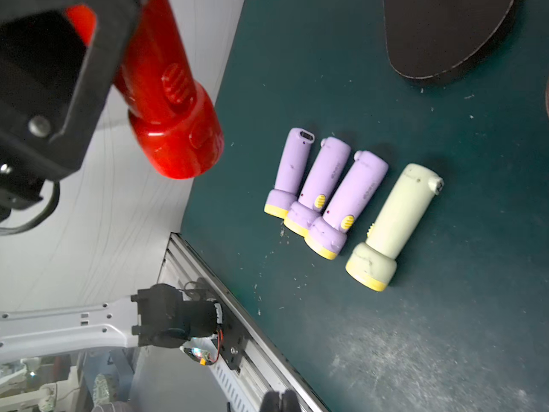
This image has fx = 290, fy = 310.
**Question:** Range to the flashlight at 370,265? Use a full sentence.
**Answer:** In this image, the depth of the flashlight at 370,265 is roughly 285 millimetres.

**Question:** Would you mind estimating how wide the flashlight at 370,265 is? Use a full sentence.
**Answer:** The width of the flashlight at 370,265 is 35 millimetres.

